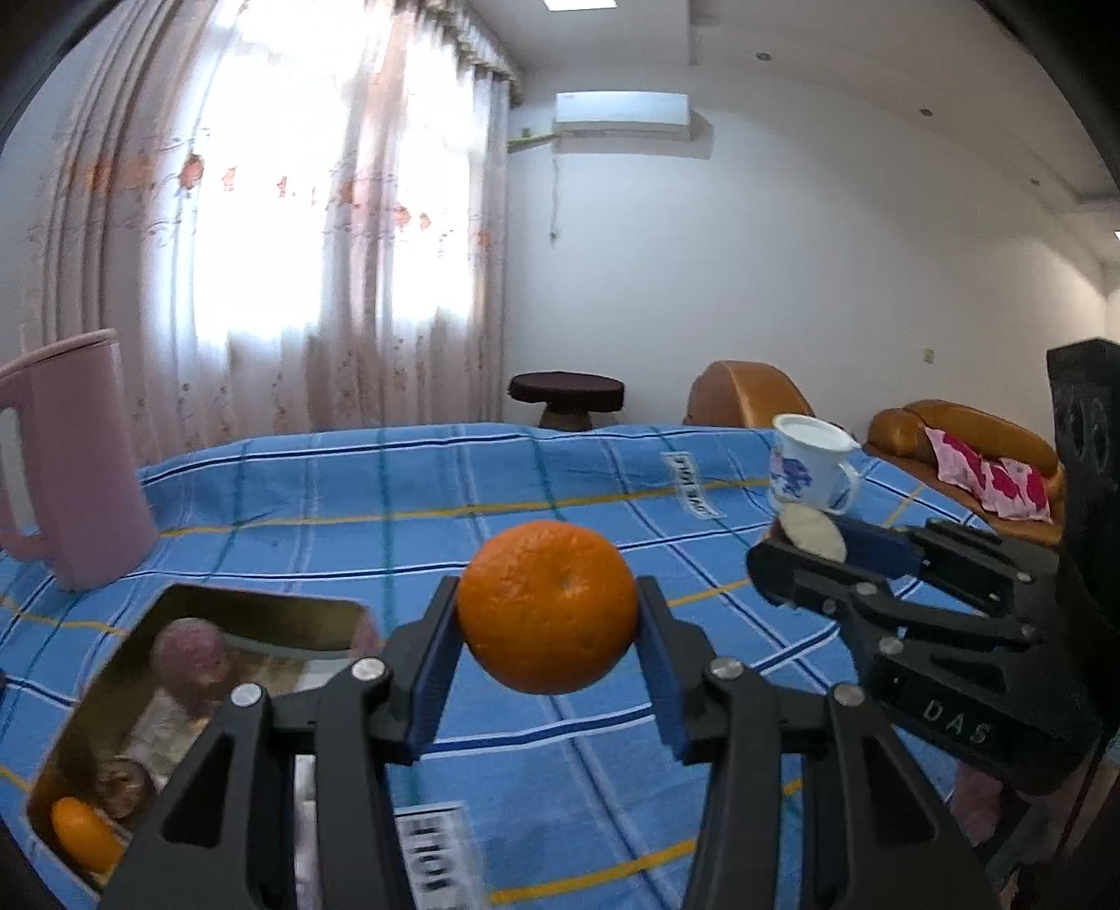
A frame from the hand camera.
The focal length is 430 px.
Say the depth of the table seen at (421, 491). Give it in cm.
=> 39.2
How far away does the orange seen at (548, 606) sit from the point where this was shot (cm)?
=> 9.1
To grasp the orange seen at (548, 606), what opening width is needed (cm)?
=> 4.5
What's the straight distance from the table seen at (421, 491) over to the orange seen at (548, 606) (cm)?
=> 32.4
